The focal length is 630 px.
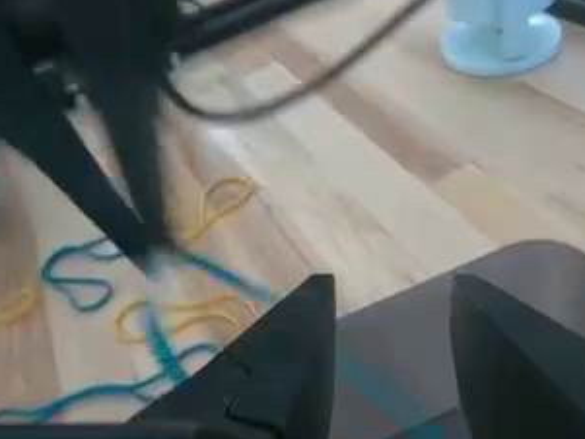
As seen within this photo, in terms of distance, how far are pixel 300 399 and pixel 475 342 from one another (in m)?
0.034

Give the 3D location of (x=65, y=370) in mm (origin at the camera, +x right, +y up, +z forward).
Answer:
(-137, -91, 397)

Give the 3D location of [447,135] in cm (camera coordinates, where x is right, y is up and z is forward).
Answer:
(11.8, 6.4, 46.9)

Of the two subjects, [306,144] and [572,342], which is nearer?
[572,342]

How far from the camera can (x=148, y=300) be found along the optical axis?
0.423 m

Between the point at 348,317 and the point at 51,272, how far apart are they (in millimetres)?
294

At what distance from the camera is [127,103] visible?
14.9 cm

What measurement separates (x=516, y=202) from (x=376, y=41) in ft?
0.923

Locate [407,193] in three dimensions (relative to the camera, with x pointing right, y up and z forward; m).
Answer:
(0.080, 0.018, 0.432)

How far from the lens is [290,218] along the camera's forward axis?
447mm

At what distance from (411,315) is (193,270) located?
205mm

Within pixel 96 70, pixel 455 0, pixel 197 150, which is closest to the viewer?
pixel 96 70

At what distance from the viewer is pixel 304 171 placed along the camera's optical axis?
1.582ft

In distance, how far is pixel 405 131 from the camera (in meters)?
0.486

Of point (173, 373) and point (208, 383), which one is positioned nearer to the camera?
point (208, 383)

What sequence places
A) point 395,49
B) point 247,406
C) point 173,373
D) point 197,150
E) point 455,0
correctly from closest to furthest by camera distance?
point 247,406 → point 173,373 → point 455,0 → point 197,150 → point 395,49

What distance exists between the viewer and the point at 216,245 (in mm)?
445

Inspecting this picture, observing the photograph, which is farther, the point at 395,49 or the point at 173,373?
the point at 395,49

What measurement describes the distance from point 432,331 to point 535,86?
29.3 centimetres

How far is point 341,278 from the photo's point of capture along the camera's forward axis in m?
0.390

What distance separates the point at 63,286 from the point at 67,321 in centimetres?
3.8

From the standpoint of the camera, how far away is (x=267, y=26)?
2.343 ft

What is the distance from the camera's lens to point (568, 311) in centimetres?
26.5
